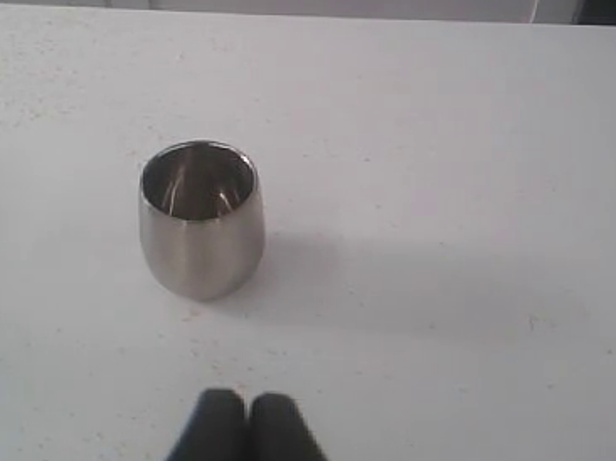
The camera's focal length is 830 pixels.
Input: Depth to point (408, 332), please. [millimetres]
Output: 488 millimetres
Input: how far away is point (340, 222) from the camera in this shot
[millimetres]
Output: 548 millimetres
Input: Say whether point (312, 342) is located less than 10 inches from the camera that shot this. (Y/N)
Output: N
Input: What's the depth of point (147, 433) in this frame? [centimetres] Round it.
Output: 43 centimetres
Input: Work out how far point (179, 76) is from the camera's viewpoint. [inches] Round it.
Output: 26 inches
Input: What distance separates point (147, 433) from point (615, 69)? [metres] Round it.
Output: 0.46 metres
